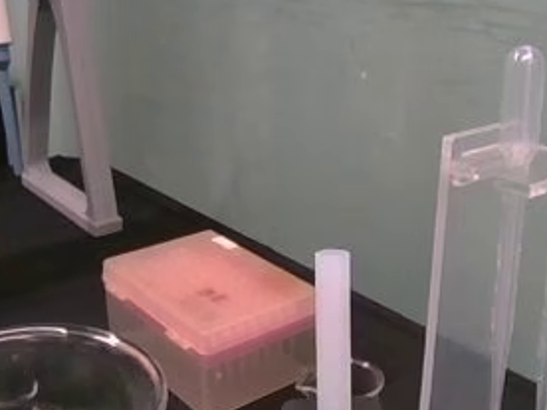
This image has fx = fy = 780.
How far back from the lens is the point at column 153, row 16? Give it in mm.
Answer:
1225mm
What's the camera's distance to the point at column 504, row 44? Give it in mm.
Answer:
733mm
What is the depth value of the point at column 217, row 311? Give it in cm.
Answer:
43.7cm
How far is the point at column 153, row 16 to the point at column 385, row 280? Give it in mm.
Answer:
579mm
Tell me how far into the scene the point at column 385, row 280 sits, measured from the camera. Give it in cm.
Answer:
94.6cm
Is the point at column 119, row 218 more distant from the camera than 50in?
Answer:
no
